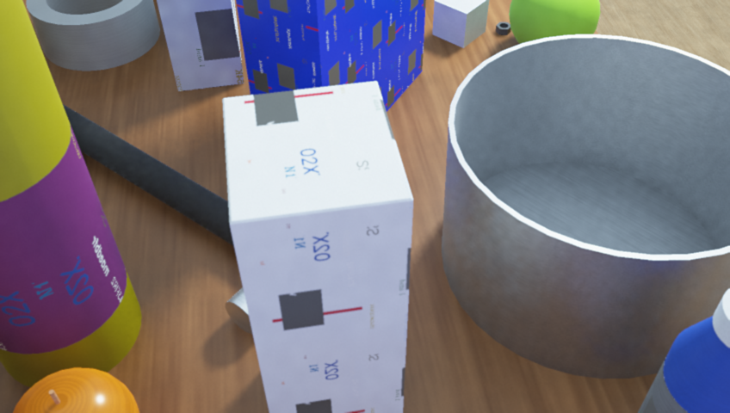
From the camera, how far is the pot @ (x=595, y=181)? Answer: The depth is 22.0 inches.
How far away does the box @ (x=322, y=245) sit from the point where this was shot? Answer: The box @ (x=322, y=245) sits about 10.9 inches away.
Distance from camera to the spot at pixel (x=536, y=309): does it exceed 10 inches? Yes or no? Answer: Yes
Tell me the distance from the camera to the spot at pixel (x=658, y=381). Answer: Roughly 14.1 inches.
